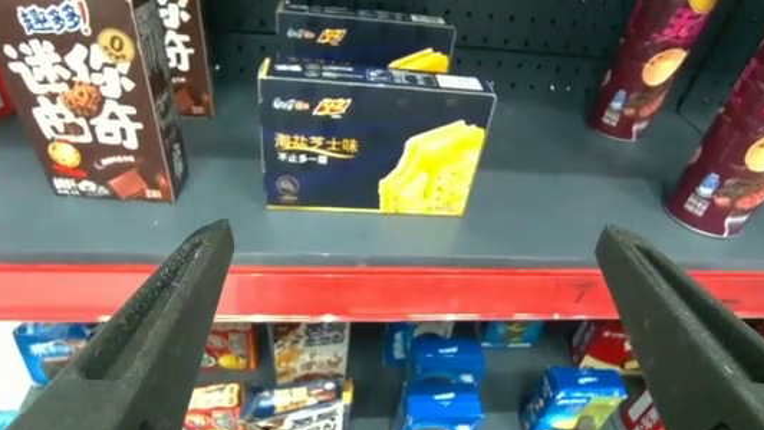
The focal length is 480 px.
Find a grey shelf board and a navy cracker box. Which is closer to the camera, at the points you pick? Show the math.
Grey shelf board: at (565, 181), depth: about 46.3 cm
Navy cracker box: at (372, 131), depth: about 33.5 cm
Comparison: 33.5 < 46.3
Answer: navy cracker box
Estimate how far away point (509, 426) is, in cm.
72.3
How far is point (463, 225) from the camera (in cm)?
39.1
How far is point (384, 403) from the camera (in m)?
0.715
